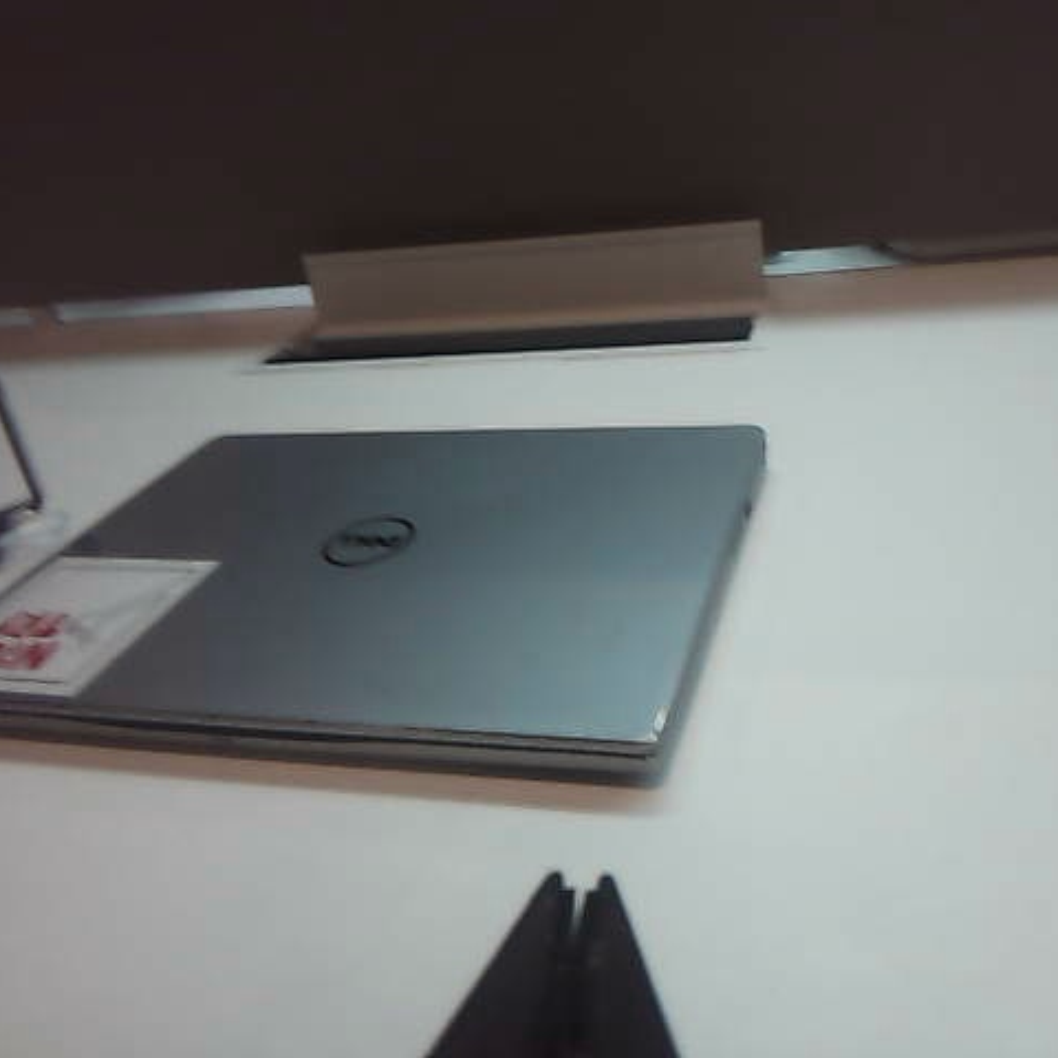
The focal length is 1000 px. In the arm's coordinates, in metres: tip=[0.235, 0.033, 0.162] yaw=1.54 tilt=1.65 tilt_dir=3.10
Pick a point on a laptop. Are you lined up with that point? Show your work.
Laptop: pixel (479, 600)
Spot straight below the gripper: below the picture
Gap right in the picture: about -0.088 m
Gap up in the picture: about 0.267 m
Picture right, in the arm's axes = (cos(yaw), sin(yaw)) = (cos(1.54), sin(1.54)) = (0.031, 1.000)
Picture up, in the arm's axes = (-sin(yaw), cos(yaw)) = (-1.000, 0.031)
Move = gap right * picture right + gap up * picture up = -0.088 * (0.031, 1.000) + 0.267 * (-1.000, 0.031) = (-0.270, -0.080) m
Target = tip + move = (0.235, 0.033) + (-0.270, -0.080) = (-0.035, -0.047) m
Distance to move = sqrt((-0.270)^2 + (-0.080)^2) = 0.282 m
Lined up (within 0.02 m)? 0.282 >= 0.02, so no
